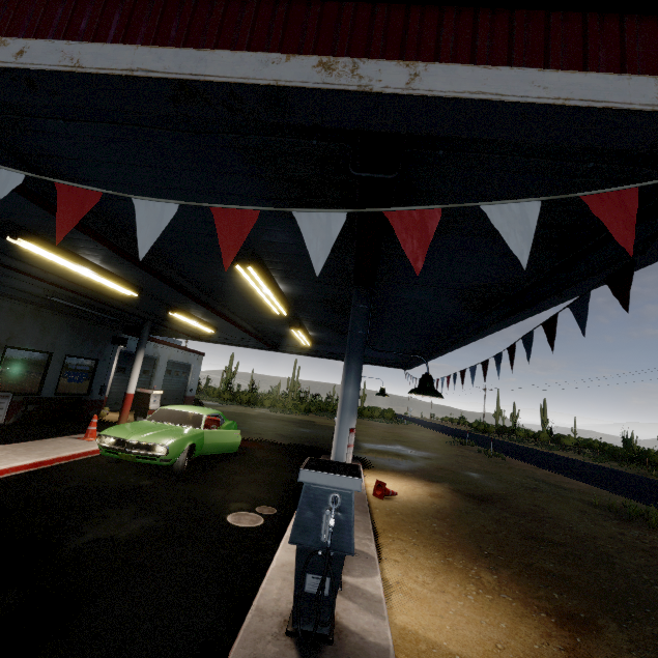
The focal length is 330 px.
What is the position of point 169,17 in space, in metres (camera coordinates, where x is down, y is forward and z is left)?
(-1.74, 1.85, 0.89)

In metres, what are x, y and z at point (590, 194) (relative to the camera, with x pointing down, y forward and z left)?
(-0.71, 1.74, -1.37)

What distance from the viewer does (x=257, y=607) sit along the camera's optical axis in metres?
3.51

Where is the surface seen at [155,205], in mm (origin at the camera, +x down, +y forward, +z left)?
(-705, 1897, 989)

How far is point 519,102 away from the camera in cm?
159

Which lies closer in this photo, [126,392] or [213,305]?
[213,305]

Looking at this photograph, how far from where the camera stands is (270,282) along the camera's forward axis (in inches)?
227

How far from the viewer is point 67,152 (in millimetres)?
3019

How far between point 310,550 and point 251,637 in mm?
889

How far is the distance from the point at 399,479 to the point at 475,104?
11.4 m

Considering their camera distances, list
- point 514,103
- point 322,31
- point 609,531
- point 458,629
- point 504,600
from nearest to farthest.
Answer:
point 514,103, point 322,31, point 458,629, point 504,600, point 609,531

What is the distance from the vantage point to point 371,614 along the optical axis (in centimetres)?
367

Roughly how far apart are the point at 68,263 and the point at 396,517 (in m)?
8.31

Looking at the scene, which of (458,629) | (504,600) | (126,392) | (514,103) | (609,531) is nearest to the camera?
(514,103)

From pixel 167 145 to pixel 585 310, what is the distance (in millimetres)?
3967

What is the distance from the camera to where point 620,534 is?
7880mm

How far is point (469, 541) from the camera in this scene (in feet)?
21.4

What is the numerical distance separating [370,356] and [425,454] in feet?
24.7

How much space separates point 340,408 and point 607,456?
39681 mm

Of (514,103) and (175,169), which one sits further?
(175,169)

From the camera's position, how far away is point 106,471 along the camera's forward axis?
25.4ft

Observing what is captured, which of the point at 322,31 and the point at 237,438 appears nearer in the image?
the point at 322,31

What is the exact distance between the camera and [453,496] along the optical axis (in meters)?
9.55
